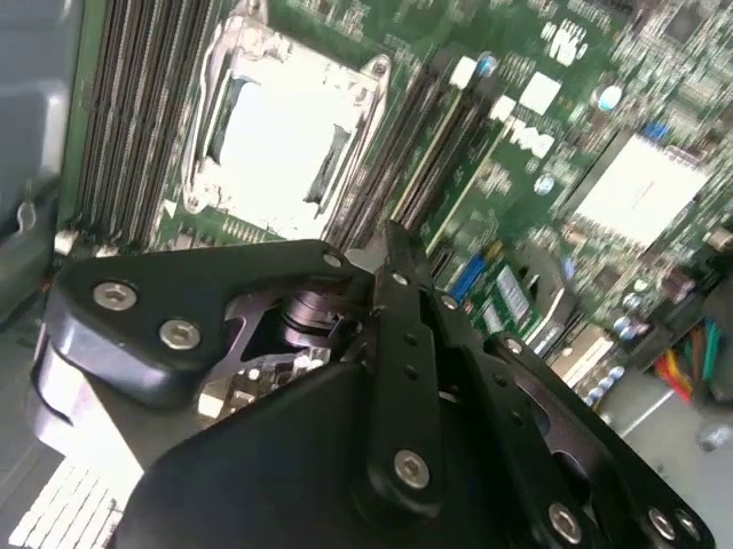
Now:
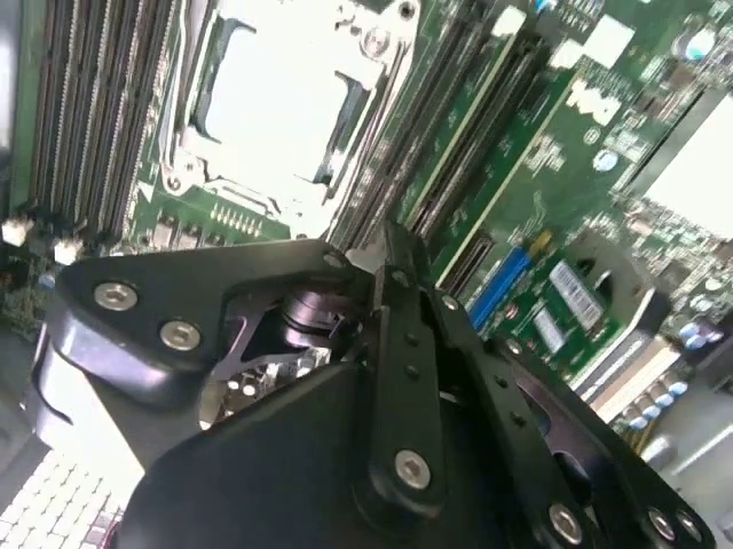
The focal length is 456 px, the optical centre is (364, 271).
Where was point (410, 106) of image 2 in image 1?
[384, 142]
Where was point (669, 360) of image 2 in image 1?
[604, 348]
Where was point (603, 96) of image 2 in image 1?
[539, 133]
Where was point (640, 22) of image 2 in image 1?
[565, 77]
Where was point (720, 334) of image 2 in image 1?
[647, 326]
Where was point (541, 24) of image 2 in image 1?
[482, 84]
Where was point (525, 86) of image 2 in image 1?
[473, 129]
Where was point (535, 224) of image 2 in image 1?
[490, 235]
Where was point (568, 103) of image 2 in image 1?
[511, 141]
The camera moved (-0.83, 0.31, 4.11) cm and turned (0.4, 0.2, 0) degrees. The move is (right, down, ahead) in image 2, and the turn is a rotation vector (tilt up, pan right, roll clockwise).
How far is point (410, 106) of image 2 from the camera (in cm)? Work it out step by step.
Same point in image 1: (384, 142)
Lens distortion: small
Without the rotation = (384, 142) rotated by (-0.4, -0.2, 0) degrees = (382, 145)
Shift in y = 145 - 106 = 39 px
Pixels from centre = 145 - 271 = -126 px
Depth = (focal length × move down - pixels from centre × move ahead) / shift = (456 × 0.31 - (-126) × 4.11) / 39 = (141.36 - (-517.86)) / 39 = 659.22 / 39 = 16.9 cm
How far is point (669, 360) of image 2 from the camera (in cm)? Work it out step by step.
Same point in image 1: (604, 348)
Lens distortion: small
Without the rotation = (604, 348) rotated by (-0.4, -0.2, 0) degrees = (602, 351)
Shift in x = 602 - 669 = -67 px
Pixels from centre = 602 - 364 = 238 px
Depth = (focal length × move right - pixels from centre × move ahead) / shift = (456 × (-0.83) - 238 × 4.11) / (-67) = (-378.48 - 978.18) / (-67) = -1356.66 / (-67) = 20.2 cm
